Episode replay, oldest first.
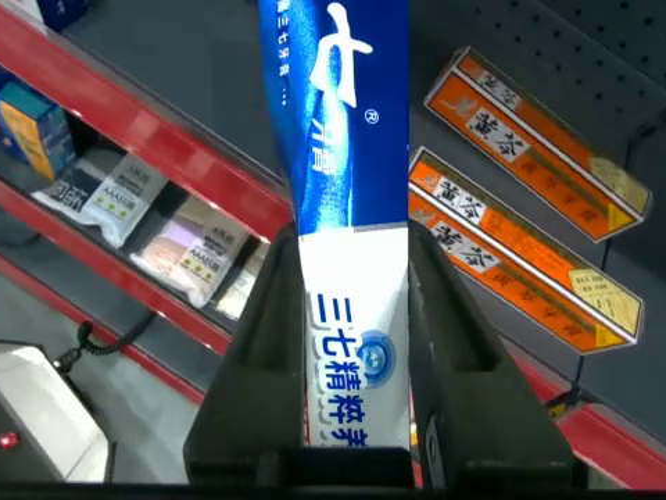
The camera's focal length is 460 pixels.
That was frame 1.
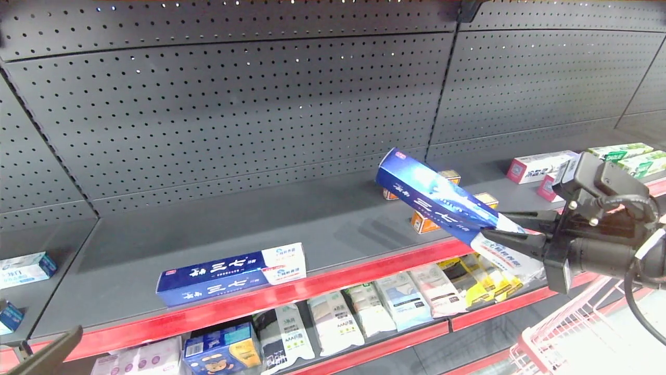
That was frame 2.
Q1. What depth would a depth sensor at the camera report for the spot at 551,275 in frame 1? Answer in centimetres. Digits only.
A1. 30.5

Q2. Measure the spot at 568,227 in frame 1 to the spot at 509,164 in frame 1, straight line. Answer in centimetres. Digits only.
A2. 7.5

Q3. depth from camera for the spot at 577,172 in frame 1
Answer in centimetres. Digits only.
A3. 36.1

